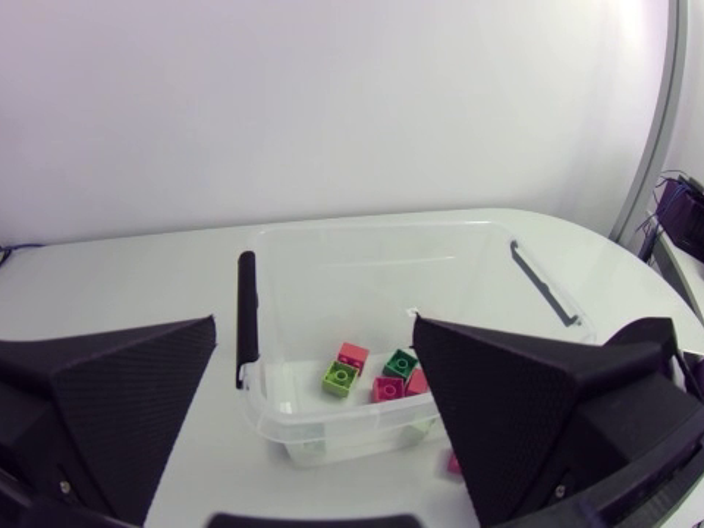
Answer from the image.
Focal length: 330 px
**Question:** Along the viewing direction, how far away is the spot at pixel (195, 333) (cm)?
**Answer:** 8.7cm

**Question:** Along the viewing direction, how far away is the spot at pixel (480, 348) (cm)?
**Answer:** 7.4cm

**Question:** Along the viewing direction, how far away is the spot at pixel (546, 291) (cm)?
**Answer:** 29.2cm

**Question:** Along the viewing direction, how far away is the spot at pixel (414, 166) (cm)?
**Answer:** 65.5cm

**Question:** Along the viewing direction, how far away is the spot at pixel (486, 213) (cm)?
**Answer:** 75.7cm

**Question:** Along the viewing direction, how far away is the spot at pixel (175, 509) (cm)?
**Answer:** 22.1cm

